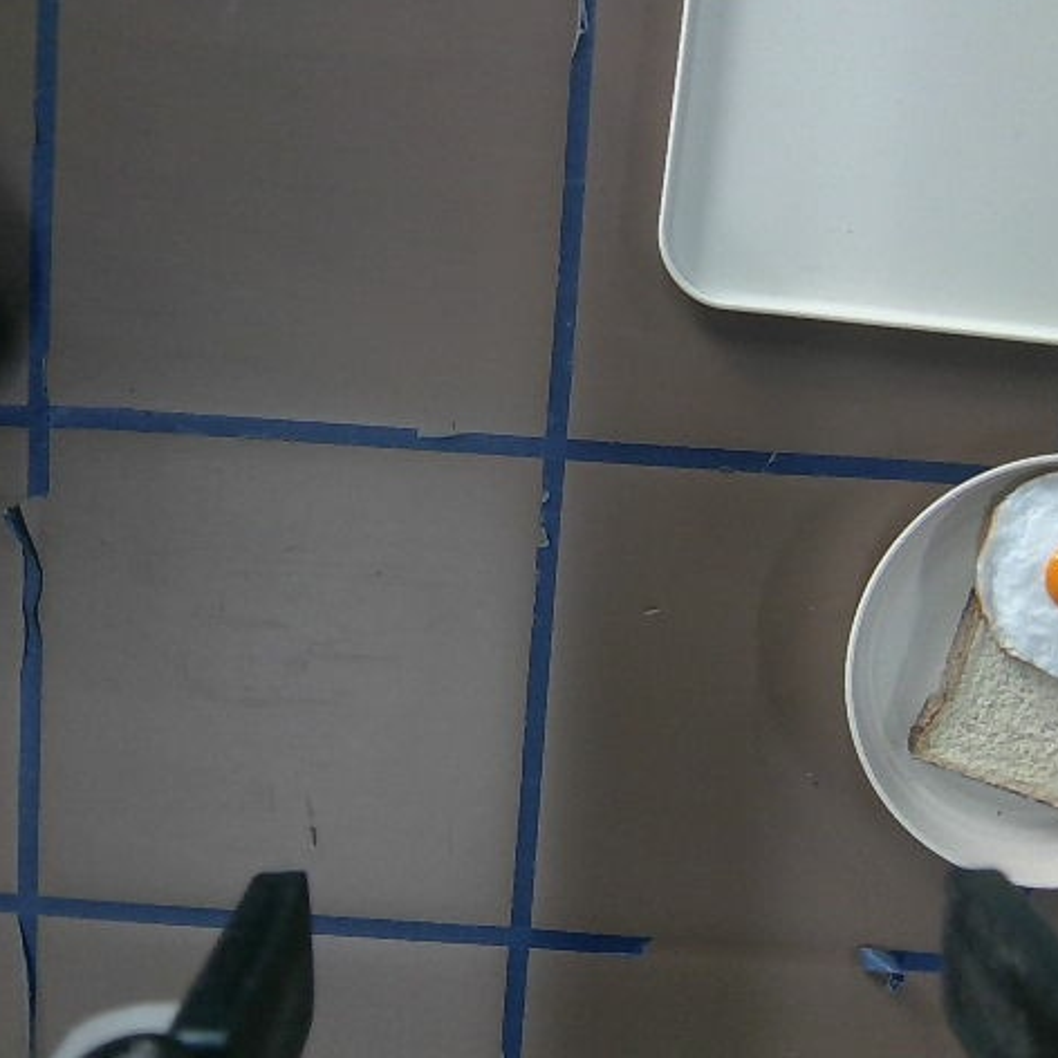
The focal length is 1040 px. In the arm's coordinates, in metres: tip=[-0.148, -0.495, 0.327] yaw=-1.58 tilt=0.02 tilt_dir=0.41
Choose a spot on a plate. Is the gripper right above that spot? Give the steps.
Plate: pixel (976, 823)
Where the gripper would land: (569, 582)
Gap right in the image ≈ 0.189 m
Gap up in the image ≈ -0.112 m
Image right, in the arm's axes = (cos(yaw), sin(yaw)) = (cos(-1.58), sin(-1.58)) = (-0.009, -1.000)
Image up, in the arm's axes = (-sin(yaw), cos(yaw)) = (1.000, -0.009)
Move = gap right × image right + gap up × image up = 0.189 × (-0.009, -1.000) + (-0.112) × (1.000, -0.009) = (-0.114, -0.188) m
Goal = tip + move = (-0.148, -0.495) + (-0.114, -0.188) = (-0.262, -0.683) m
Length of the move = √((-0.114)² + (-0.188)²) = 0.220 m
Lined up (within 0.02 m)? 0.220 ≥ 0.02, so no
